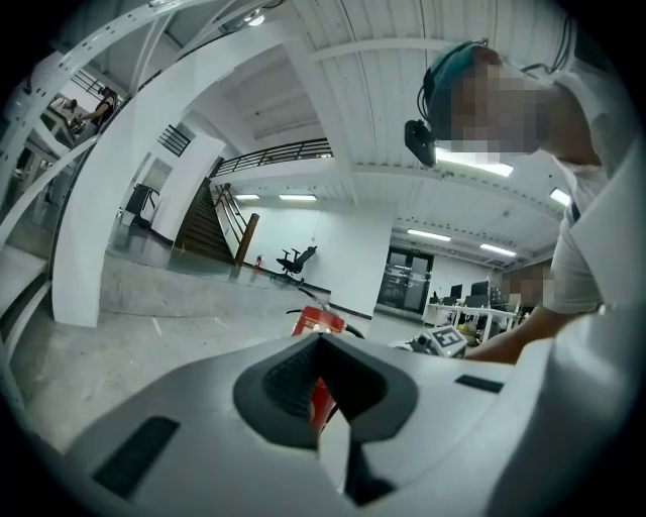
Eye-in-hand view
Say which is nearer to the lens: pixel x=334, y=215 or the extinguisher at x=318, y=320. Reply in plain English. When pixel x=334, y=215 and the extinguisher at x=318, y=320 are compared by distance to the camera, the closer is the extinguisher at x=318, y=320.
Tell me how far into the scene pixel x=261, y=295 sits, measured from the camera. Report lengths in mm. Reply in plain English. Measured from the camera, pixel x=261, y=295 is 1419 mm away.
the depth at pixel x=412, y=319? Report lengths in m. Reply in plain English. The camera is separated from pixel x=412, y=319 by 4.880 m.
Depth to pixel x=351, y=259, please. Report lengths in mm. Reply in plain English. Pixel x=351, y=259 lies at roughly 3661 mm from the camera.
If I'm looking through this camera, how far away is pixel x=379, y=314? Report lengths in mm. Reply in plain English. Pixel x=379, y=314 appears at a camera distance of 4856 mm.
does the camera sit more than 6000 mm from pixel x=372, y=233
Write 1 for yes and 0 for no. 0
